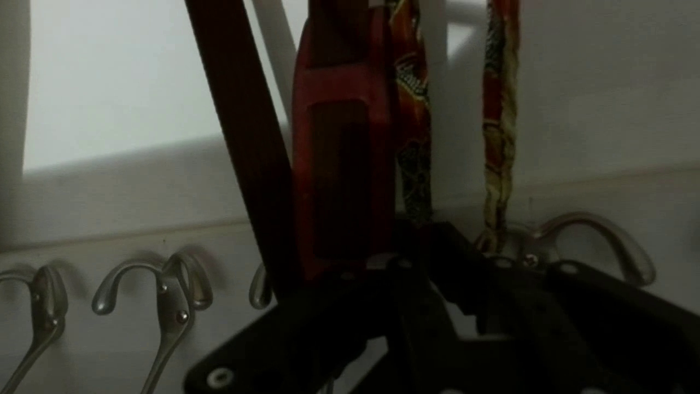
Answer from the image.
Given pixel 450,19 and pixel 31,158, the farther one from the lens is pixel 31,158.
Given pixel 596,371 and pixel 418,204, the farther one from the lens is pixel 418,204.
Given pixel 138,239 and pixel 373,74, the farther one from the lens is pixel 138,239.
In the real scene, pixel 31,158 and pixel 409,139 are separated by 25.1cm, point to point.
